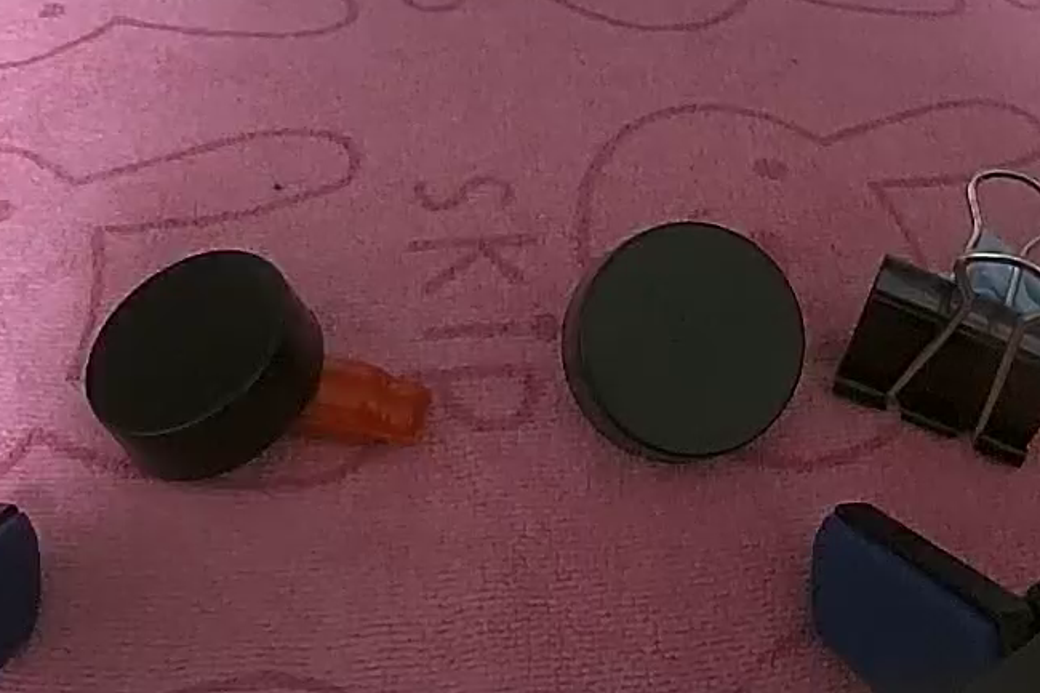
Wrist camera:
Width-wise, the matte black cylindrical cap at (682, 340) comes in at 3 cm.
The estimated depth of the black binder clip at (967, 360) from the camera is 16 cm.
